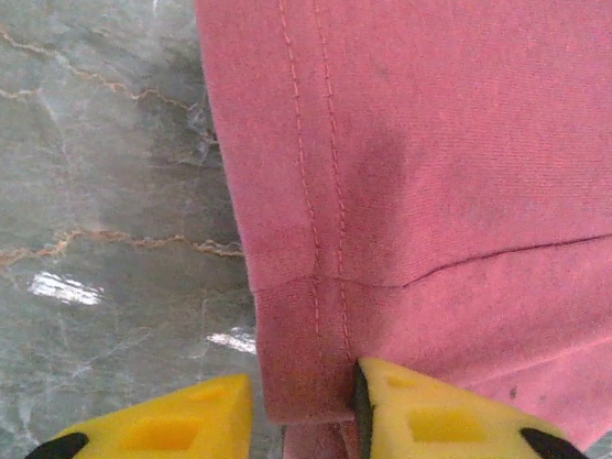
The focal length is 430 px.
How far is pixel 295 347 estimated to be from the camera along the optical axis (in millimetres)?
93

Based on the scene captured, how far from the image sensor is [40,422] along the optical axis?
4.29 inches

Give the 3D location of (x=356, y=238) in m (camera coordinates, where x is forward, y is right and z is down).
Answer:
(0.089, 0.010, 0.002)

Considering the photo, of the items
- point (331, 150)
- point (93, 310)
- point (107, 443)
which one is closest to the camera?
point (107, 443)

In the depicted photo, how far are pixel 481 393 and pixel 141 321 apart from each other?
9.0 cm

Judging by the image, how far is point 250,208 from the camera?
84 mm

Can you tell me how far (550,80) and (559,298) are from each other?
53 mm

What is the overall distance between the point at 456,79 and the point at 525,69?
1.7cm

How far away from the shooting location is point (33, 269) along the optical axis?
3.90 inches

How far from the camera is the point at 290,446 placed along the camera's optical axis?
119 millimetres

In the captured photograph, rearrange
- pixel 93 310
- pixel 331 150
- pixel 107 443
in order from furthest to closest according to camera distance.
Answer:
pixel 93 310 → pixel 331 150 → pixel 107 443

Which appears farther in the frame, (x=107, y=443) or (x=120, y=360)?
(x=120, y=360)

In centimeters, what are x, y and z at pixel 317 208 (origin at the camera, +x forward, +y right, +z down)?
(8.6, 0.2, -0.4)

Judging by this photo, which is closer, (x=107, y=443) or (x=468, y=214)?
(x=107, y=443)

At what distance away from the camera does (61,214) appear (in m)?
0.097

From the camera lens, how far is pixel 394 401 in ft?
0.241

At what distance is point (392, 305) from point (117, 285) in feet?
0.215

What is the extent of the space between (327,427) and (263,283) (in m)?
0.046

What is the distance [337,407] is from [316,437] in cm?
1.8

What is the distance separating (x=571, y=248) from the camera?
0.351 ft

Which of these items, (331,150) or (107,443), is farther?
(331,150)

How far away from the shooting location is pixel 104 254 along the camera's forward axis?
0.334 ft

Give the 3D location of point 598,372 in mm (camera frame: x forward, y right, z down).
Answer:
(124, 83, 41)
